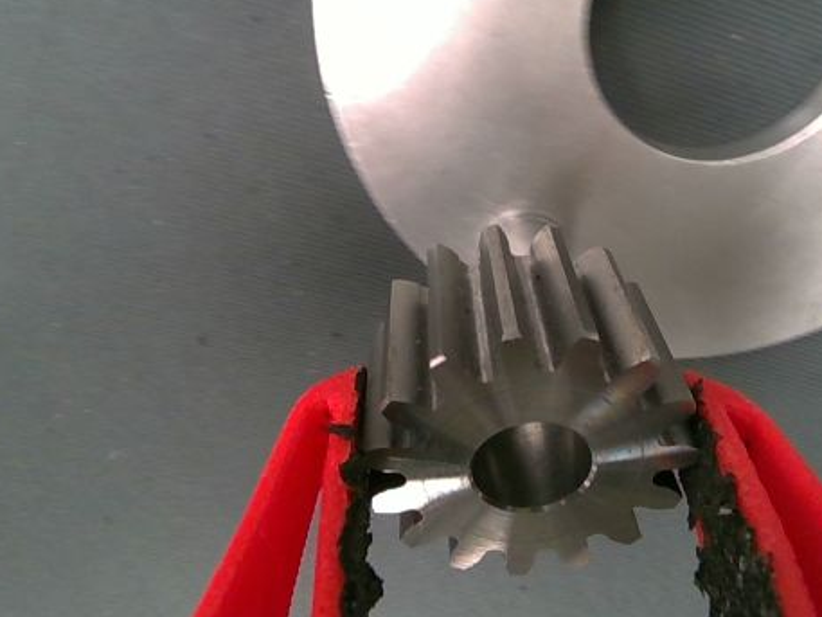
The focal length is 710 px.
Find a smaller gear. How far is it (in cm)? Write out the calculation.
Position in the image: (529, 405)
Edge pixels: (366, 400), (693, 400)
Span in pixels = 693 − 366 = 327 px
Actual span ≈ 3.9 cm
Depth = focal length × actual span / span in pixels = 710 × 3.9 / 327 = 8.5 cm
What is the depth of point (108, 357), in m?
0.153
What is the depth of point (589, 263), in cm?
9.3
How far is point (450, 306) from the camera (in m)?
0.086
